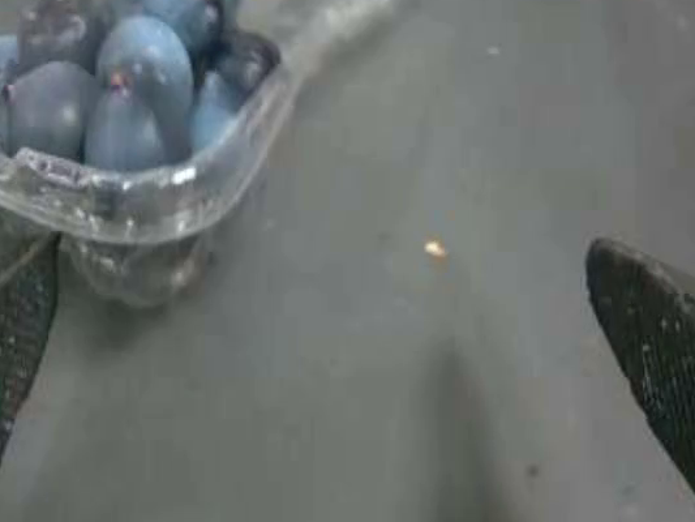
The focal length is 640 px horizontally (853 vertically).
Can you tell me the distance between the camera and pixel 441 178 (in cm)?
19.2

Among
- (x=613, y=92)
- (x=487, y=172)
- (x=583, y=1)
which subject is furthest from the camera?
(x=583, y=1)

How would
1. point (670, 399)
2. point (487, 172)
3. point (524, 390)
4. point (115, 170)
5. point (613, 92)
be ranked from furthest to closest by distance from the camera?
1. point (613, 92)
2. point (487, 172)
3. point (524, 390)
4. point (115, 170)
5. point (670, 399)

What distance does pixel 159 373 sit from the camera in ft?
0.425

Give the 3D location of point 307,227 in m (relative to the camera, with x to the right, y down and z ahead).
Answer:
(-0.011, -0.006, 0.166)

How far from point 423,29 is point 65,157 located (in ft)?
0.495

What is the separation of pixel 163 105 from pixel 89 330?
0.130 ft

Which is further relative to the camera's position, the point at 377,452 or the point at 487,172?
the point at 487,172

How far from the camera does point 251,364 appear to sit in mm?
137

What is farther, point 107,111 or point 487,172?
point 487,172

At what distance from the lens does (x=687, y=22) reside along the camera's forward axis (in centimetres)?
30.4

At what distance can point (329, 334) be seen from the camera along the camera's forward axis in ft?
0.486

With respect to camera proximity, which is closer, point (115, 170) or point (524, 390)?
point (115, 170)

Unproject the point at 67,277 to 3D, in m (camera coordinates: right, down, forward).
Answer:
(-0.063, 0.003, 0.135)

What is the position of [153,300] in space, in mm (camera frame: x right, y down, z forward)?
(-44, 7, 138)

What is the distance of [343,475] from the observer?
0.425 ft

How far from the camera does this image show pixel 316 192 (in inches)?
6.83

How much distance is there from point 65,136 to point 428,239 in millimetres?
96

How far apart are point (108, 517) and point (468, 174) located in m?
0.128

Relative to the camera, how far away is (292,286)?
0.153 metres

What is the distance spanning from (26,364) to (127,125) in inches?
1.68

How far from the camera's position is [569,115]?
0.759ft

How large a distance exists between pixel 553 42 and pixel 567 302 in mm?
113
